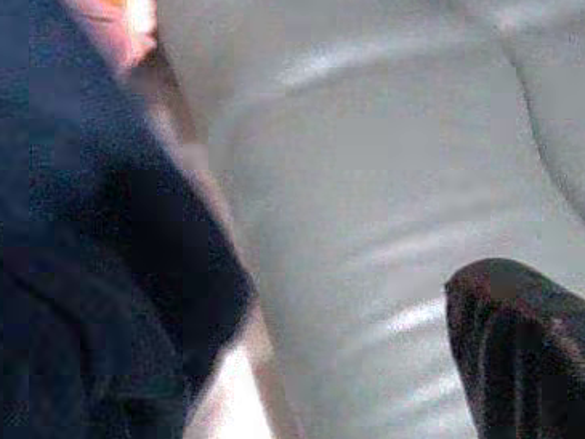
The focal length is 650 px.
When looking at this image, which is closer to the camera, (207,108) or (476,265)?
(476,265)

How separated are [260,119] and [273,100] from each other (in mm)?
19

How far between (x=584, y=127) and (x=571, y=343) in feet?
1.51

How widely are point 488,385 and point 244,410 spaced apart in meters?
0.76

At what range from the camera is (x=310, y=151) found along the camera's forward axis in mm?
473

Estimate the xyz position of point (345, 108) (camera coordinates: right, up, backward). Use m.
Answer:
(0.038, 0.083, -0.496)

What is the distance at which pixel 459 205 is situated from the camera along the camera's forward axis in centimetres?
43.9

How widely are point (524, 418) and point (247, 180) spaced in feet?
1.36

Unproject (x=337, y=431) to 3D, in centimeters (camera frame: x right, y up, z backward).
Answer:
(2.6, -12.6, -38.0)

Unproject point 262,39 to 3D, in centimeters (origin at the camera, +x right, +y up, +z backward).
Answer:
(-2.7, 15.2, -55.0)

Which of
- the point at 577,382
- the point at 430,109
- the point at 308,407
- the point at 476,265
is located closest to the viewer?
the point at 577,382

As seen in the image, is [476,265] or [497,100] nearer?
[476,265]

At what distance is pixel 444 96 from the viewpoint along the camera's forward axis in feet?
1.66

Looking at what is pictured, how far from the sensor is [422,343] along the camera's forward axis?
15.00 inches

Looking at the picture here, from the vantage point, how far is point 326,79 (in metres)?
0.52

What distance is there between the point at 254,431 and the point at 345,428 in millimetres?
452

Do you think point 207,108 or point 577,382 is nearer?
point 577,382

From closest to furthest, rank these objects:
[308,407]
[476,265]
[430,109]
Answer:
[476,265] < [308,407] < [430,109]

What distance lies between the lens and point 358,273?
410 mm

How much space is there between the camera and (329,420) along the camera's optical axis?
1.266ft

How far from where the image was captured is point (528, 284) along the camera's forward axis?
0.289 ft

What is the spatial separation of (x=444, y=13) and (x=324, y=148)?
0.20 metres

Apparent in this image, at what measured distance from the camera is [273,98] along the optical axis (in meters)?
0.51
